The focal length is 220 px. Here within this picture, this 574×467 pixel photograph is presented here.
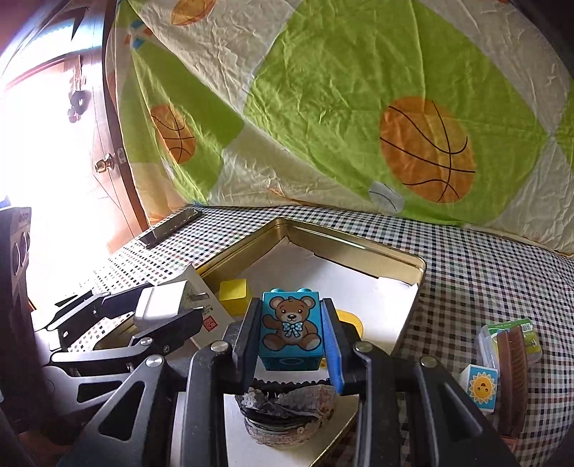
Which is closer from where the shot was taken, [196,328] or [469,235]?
[196,328]

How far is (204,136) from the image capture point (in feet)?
1.288

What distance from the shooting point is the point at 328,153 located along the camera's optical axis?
32.5cm

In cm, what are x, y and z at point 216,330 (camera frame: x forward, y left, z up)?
(17.1, 6.2, -7.1)

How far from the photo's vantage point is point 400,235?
308mm

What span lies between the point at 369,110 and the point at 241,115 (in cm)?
23.0

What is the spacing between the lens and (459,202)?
0.261 metres

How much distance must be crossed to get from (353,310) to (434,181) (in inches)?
8.95

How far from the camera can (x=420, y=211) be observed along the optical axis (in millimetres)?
315

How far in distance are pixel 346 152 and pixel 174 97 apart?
1.282 feet

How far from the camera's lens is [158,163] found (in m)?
0.500

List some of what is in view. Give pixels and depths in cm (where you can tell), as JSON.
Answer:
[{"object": "small yellow cube", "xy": [233, 295], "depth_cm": 21.0}, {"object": "clear green-labelled box", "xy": [531, 343]}, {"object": "blue teddy-bear block", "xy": [291, 331], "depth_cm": 10.2}, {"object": "brown brush", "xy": [513, 359]}, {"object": "sun tile", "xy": [481, 388]}, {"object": "white card box", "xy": [201, 298]}]

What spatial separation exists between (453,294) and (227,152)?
0.448 metres

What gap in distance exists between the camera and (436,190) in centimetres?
27.2

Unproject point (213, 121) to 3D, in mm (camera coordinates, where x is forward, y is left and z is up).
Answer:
(371, 153, 253)

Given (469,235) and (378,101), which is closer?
(378,101)

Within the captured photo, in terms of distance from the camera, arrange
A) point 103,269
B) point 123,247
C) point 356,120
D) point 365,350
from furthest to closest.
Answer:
point 123,247
point 103,269
point 356,120
point 365,350

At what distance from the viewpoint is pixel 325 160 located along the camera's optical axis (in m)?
0.338
